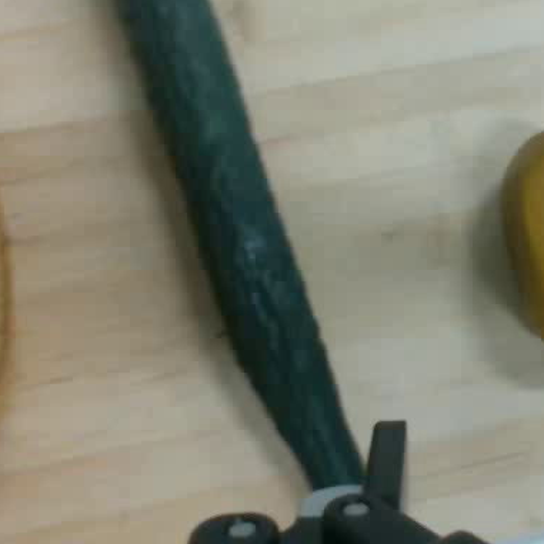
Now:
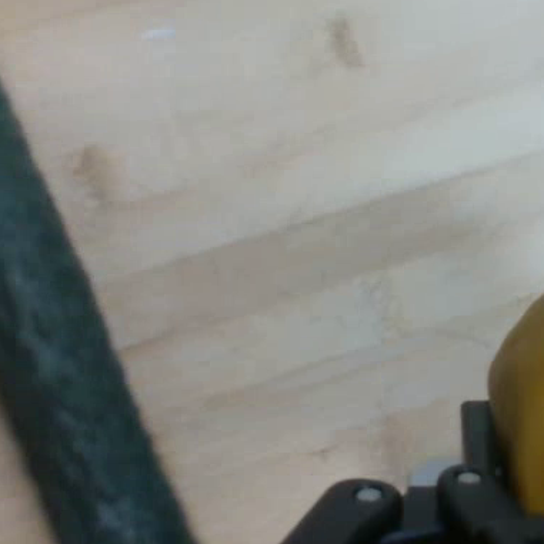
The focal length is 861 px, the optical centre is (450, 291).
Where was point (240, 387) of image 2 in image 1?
[336, 181]
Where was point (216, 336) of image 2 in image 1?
[322, 143]
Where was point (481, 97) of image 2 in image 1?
out of view
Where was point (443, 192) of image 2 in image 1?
[495, 61]
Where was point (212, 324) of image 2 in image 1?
[319, 134]
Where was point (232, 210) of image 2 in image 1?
[341, 55]
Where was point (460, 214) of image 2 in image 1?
[506, 79]
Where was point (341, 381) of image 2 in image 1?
[409, 186]
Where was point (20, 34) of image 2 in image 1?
out of view
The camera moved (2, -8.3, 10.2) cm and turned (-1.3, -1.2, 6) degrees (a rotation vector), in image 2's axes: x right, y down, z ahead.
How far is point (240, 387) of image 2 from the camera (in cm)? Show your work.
In image 1: (336, 181)
Lens distortion: small
Without the rotation = (336, 181) rotated by (1.3, 1.2, -6) degrees = (342, 173)
Shift in y = 173 - 387 = -214 px
Pixels from centre = 173 - 291 = -118 px
Depth = (focal length * move down - pixels from centre * move ahead) / shift = (861 * (-8.3) - (-118) * 10.2) / (-214) = (-7146.3 - (-1203.6)) / (-214) = -5942.7 / (-214) = 27.8 cm
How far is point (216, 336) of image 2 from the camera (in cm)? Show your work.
In image 1: (322, 143)
Lens distortion: small
Without the rotation = (322, 143) rotated by (1.3, 1.2, -6) degrees = (324, 137)
Shift in y = 137 - 336 = -199 px
Pixels from centre = 137 - 291 = -154 px
Depth = (focal length * move down - pixels from centre * move ahead) / shift = (861 * (-8.3) - (-154) * 10.2) / (-199) = (-7146.3 - (-1570.8)) / (-199) = -5575.5 / (-199) = 28.0 cm
